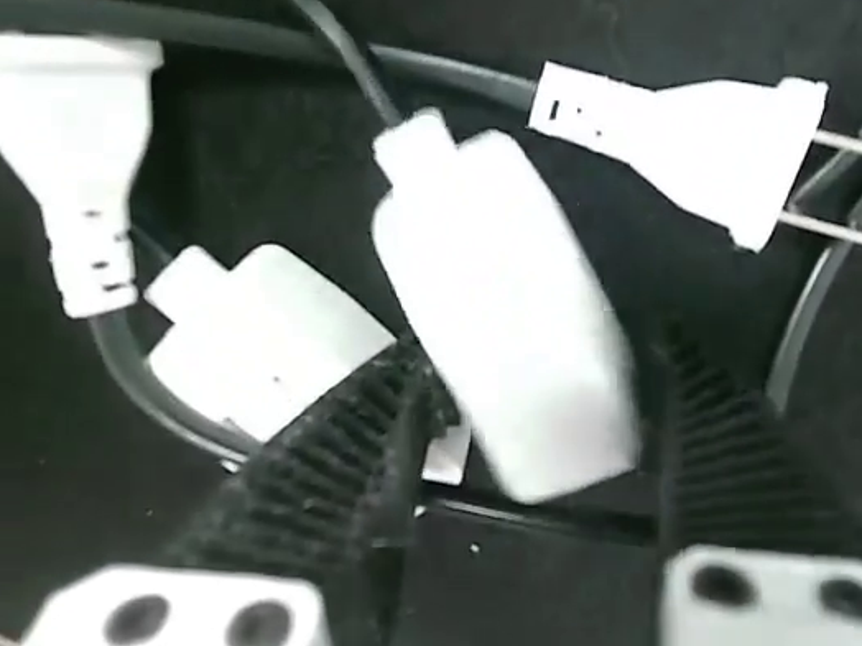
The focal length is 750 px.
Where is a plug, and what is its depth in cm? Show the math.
Location: (706, 160)
Opposite edges: (713, 223), (722, 80)
Apparent size = sqrt((722 - 713)^2 + (223 - 80)^2) = 143 px
Physical size ≈ 2.1 cm
Depth = focal length * physical size / apparent size = 750 * 2.1 / 143 = 11.0 cm
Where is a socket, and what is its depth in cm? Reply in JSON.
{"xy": [504, 341], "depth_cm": 10.9}
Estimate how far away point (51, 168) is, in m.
0.10
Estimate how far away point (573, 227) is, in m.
0.12
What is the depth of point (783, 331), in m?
0.13
